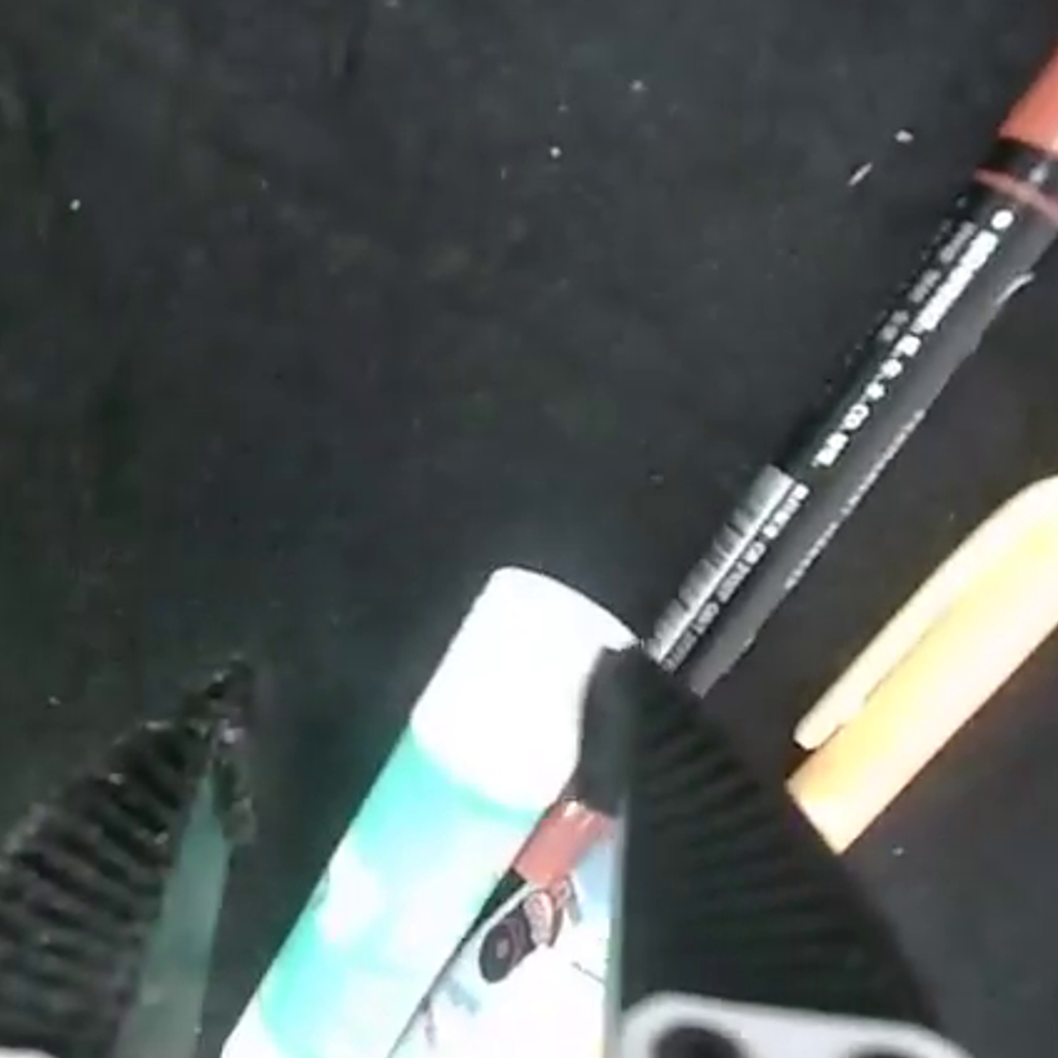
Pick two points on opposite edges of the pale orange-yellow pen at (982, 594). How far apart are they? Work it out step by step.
Real span ≈ 1.5 cm
Edges: (947, 561), (1038, 647)
Span in pixels = sqrt((1038 - 947)^2 + (647 - 561)^2) = 125 px
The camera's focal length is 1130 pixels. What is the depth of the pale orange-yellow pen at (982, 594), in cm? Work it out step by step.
Distance from the camera = focal length * real span / span in pixels = 1130 * 1.5 / 125 = 13.6 cm
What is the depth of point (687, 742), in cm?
11.4
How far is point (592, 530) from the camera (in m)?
0.137
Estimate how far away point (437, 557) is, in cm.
13.8
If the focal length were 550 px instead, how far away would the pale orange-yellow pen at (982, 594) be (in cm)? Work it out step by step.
Distance from the camera = focal length * real span / span in pixels = 550 * 1.5 / 125 = 6.6 cm
